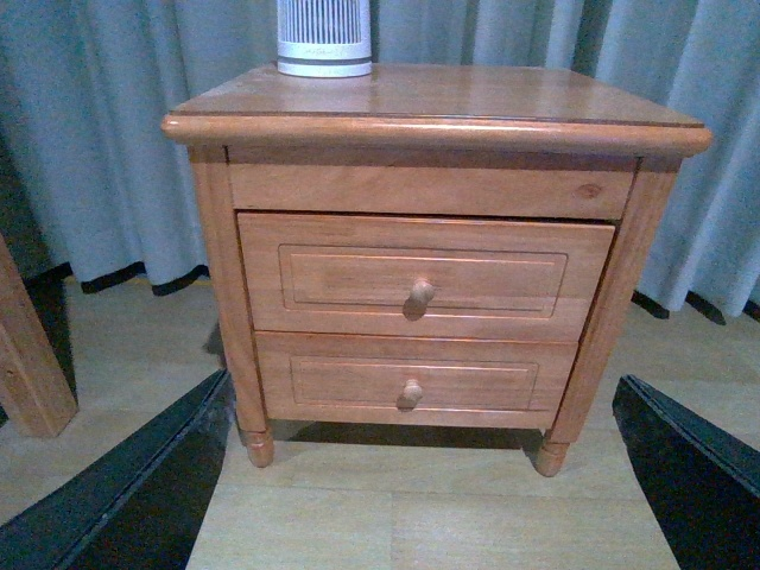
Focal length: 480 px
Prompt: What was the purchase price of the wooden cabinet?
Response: The photo cannot show its price.

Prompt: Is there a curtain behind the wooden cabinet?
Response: Yes, there is.

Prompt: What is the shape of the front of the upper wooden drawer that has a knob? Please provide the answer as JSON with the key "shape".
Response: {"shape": "rectangular"}

